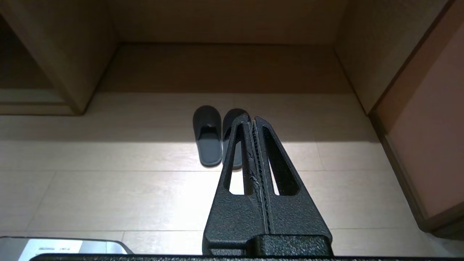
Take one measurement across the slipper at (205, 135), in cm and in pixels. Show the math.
Real span ≈ 9.3 cm
Edges: (195, 136), (220, 135)
Span in the image = sqrt((220 - 195)^2 + (136 - 135)^2) = 25 px
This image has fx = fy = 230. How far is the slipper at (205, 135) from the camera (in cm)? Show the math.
Distance = focal length * real span / span in the image = 230 * 9.3 / 25 = 85.6 cm
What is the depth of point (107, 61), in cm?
113.6
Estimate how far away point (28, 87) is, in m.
0.935
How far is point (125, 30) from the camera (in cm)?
121.8
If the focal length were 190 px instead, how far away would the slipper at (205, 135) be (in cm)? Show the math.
Distance = focal length * real span / span in the image = 190 * 9.3 / 25 = 70.7 cm
